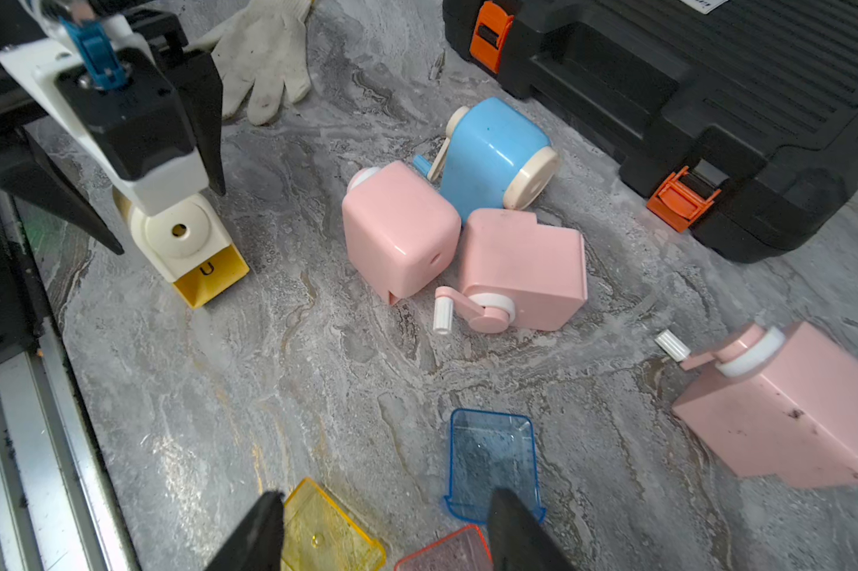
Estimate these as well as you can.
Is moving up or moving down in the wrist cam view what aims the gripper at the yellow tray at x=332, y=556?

down

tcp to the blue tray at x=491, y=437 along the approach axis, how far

12.9 cm

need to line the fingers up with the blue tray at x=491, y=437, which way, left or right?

right

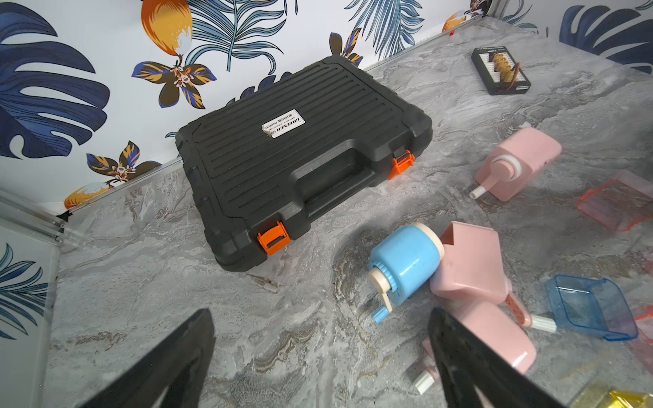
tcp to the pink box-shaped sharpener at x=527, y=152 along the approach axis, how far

22.2 cm

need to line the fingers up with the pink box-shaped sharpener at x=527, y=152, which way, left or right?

right

